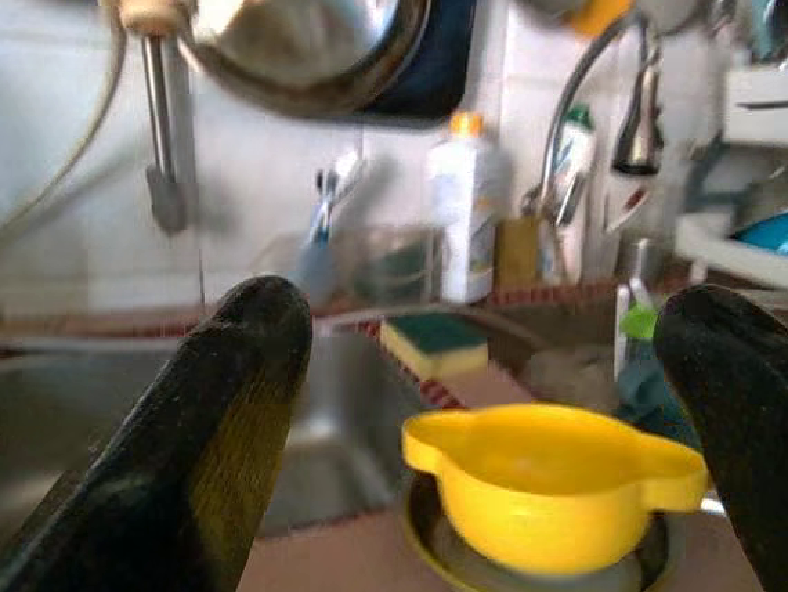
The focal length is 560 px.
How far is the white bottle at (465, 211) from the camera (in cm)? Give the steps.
True span ≈ 22.2 cm
Edges: (465, 112), (465, 302)
Apparent span = 302 − 112 = 190 px
Depth = focal length × true span ÷ apparent span = 560 × 22.2 ÷ 190 = 65.4 cm
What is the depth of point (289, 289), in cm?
9.7
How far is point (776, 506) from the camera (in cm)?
7.0
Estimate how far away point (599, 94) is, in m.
0.808
